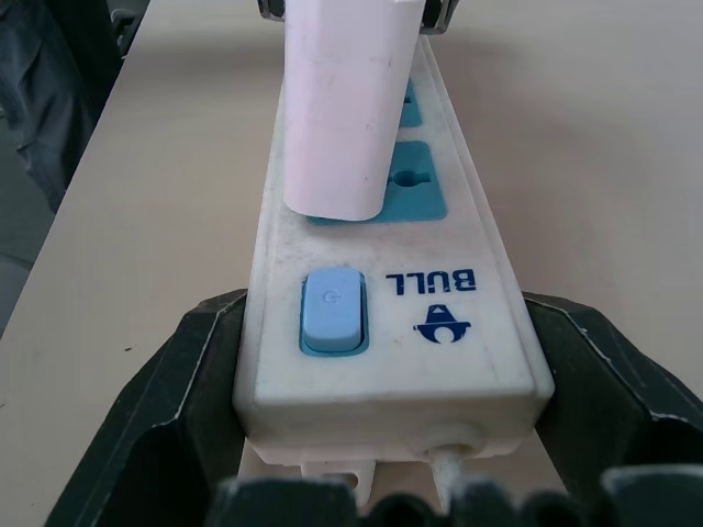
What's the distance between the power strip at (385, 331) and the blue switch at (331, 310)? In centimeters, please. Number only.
1.1
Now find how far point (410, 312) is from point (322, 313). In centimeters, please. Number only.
1.7
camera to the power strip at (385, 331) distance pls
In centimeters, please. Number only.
7.9
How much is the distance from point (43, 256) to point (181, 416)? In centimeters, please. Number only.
11.4
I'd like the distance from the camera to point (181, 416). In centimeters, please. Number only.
5.8
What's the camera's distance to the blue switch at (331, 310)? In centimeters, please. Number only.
7.9
